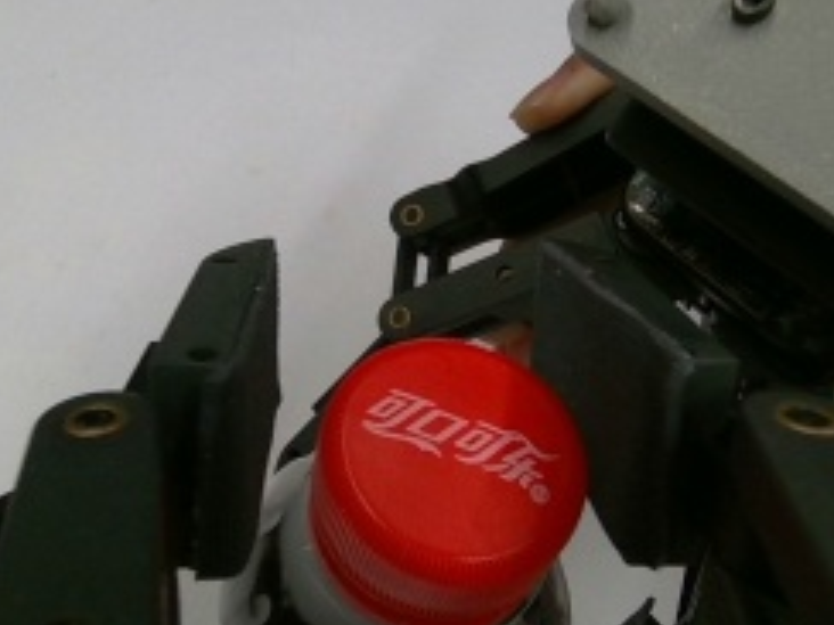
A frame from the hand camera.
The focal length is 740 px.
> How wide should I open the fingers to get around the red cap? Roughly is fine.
3 centimetres.
